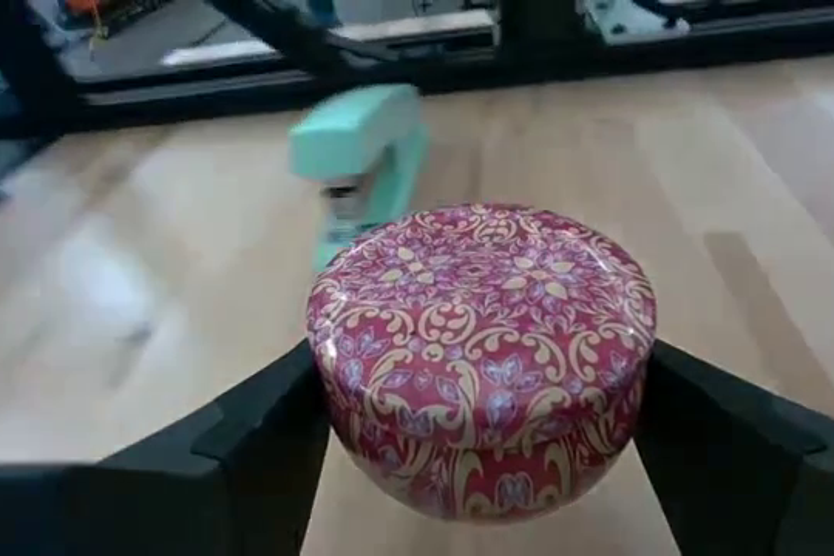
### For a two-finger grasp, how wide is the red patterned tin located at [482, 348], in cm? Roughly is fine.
5 centimetres.

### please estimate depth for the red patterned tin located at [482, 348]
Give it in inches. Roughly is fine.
3 inches.

